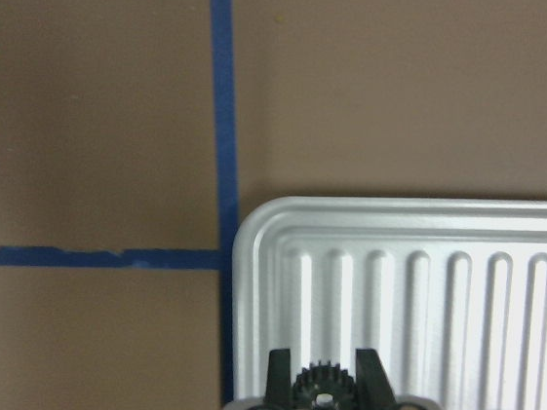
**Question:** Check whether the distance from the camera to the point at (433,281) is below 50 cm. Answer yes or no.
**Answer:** yes

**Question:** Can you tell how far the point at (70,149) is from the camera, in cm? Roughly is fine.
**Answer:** approximately 26 cm

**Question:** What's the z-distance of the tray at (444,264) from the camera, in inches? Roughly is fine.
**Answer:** approximately 10 in

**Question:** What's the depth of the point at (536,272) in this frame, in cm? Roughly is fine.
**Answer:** approximately 25 cm

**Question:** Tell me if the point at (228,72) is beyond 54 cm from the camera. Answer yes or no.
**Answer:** no

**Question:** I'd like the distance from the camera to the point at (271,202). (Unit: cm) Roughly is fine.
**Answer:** approximately 25 cm

